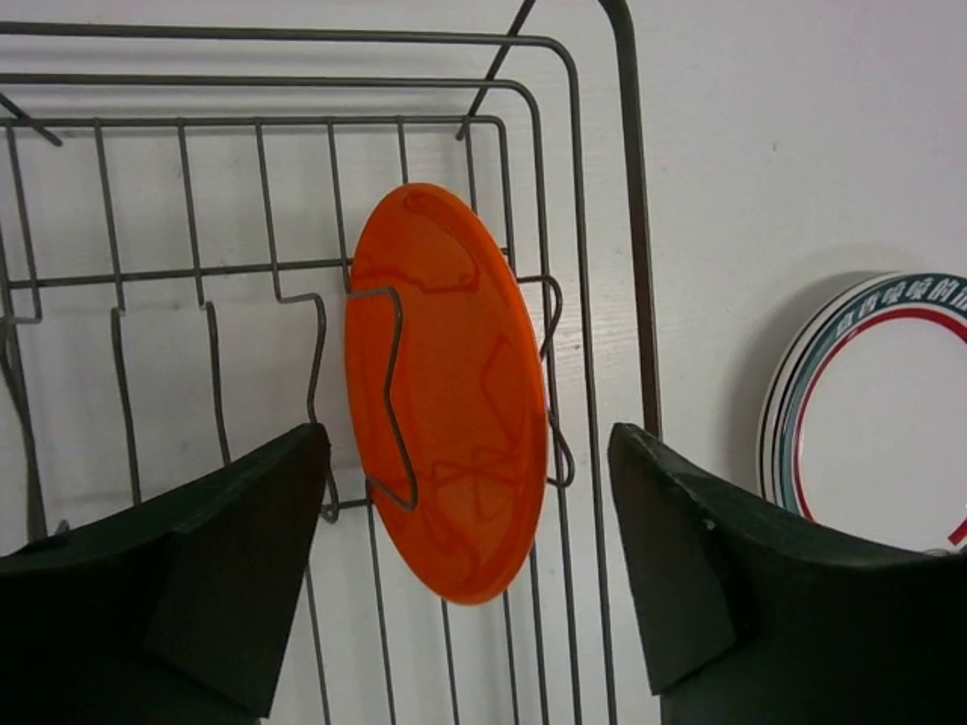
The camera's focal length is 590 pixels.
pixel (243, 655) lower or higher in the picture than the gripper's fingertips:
lower
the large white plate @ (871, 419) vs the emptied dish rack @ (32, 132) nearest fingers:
emptied dish rack
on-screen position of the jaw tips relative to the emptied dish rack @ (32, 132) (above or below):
below
